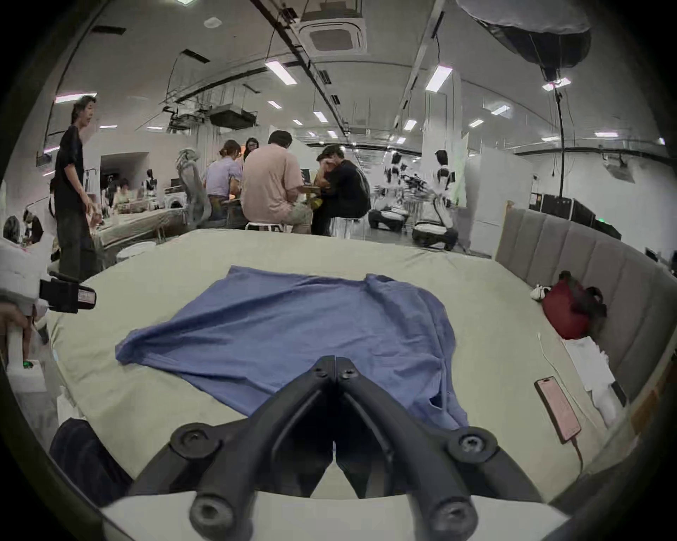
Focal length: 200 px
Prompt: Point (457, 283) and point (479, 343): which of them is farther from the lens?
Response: point (457, 283)

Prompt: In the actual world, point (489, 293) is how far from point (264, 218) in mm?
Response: about 1477 mm

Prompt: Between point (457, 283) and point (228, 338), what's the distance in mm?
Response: about 641 mm

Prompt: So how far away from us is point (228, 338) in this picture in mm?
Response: about 297 mm

